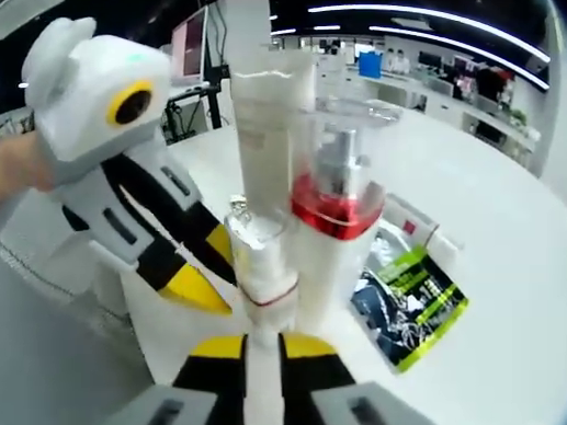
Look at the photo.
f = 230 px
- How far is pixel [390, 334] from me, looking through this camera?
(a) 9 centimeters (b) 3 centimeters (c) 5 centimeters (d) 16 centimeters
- d
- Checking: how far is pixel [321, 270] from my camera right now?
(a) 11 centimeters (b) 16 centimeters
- a
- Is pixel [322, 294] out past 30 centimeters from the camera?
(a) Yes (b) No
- b
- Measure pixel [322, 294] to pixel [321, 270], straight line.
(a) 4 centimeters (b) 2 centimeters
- b
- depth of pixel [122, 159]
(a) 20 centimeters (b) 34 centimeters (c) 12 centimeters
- c
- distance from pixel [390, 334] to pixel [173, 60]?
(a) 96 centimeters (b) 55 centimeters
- a
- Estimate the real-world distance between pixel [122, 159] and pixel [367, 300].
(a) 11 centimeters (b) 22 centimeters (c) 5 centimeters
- b
